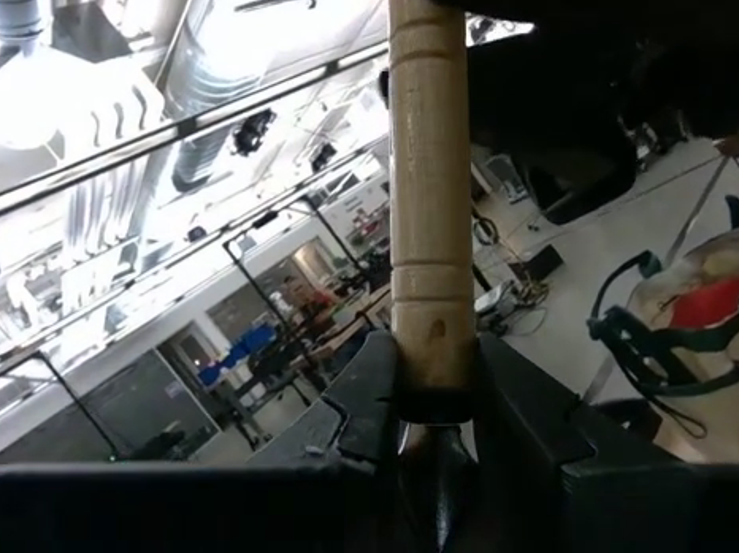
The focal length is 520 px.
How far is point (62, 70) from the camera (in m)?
2.33
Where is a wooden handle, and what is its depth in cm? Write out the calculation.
Location: (432, 222)
Edges: (393, 187), (469, 185)
Span in pixels = √((469 - 393)² + (187 - 185)²) = 76 px
Physical span ≈ 1.5 cm
Depth = focal length × physical span / span in pixels = 520 × 1.5 / 76 = 10.3 cm
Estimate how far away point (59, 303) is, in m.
4.37
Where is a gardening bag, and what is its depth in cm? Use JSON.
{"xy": [738, 377], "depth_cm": 38.1}
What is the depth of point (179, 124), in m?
3.27
